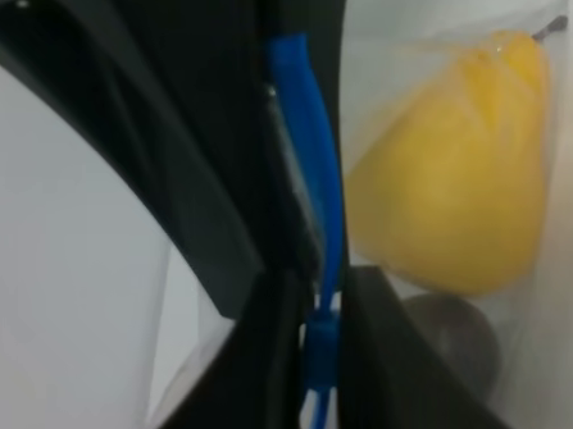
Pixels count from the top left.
Which side of the blue strip is the yellow fruit seen at (x=460, y=169) not on, right or left? Answer in JSON. -> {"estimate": "left"}
Lowering the maximum range of a depth filter until one of the yellow fruit seen at (x=460, y=169) or the blue strip is dropped, which goes first? Answer in JSON. -> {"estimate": "the yellow fruit"}
Suppose a detector swapped the horizontal pixel positions of the blue strip and the yellow fruit seen at (x=460, y=169), with x growing rightward. Would the x-value it gives the blue strip be too small or too large? Answer in JSON. -> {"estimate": "too large"}
